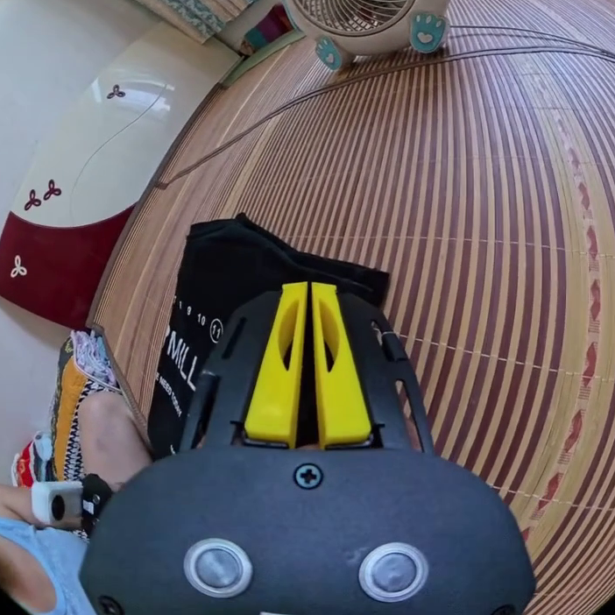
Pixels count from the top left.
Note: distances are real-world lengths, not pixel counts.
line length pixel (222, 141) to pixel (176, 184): 457 mm
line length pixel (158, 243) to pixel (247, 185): 699 mm
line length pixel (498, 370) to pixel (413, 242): 173 mm
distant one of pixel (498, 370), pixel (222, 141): Pixel (222, 141)
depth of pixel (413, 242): 277 mm
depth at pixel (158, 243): 1013 mm
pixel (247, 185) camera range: 578 mm
